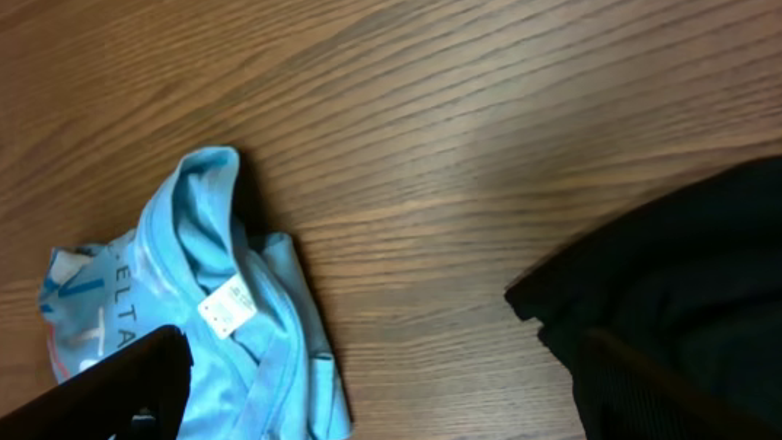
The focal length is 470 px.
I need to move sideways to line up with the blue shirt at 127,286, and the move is 6.7 inches left.
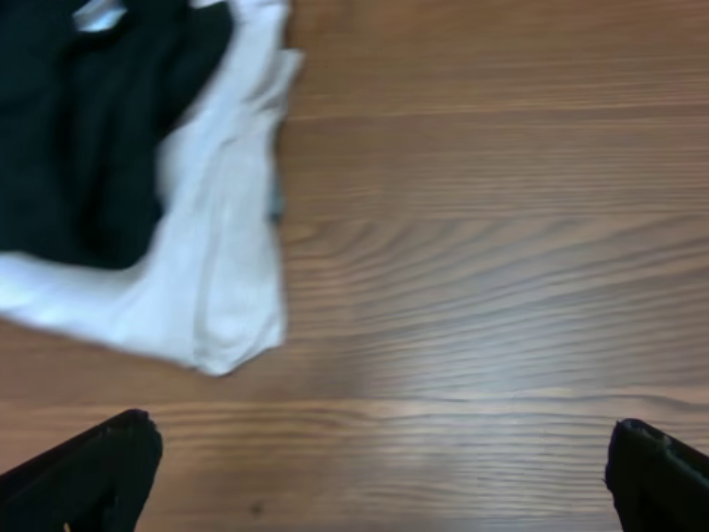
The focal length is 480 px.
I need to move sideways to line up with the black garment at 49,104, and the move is 6.1 inches left.
